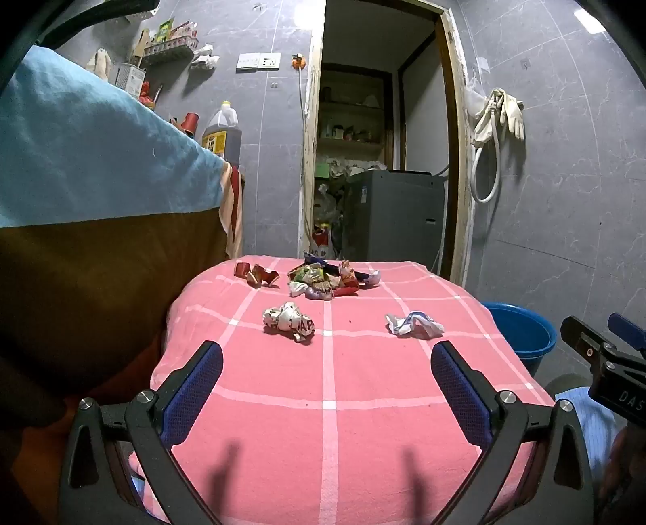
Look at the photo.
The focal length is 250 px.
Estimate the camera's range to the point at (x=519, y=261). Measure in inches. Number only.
30.5

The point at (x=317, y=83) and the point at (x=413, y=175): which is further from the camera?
point at (x=413, y=175)

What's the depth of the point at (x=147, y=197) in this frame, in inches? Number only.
8.9

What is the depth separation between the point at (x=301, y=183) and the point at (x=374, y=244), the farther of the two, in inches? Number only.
18.1

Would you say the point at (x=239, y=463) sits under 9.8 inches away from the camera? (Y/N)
Y.

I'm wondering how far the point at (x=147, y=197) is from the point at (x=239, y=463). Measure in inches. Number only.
11.1

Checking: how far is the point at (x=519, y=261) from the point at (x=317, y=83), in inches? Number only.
42.3

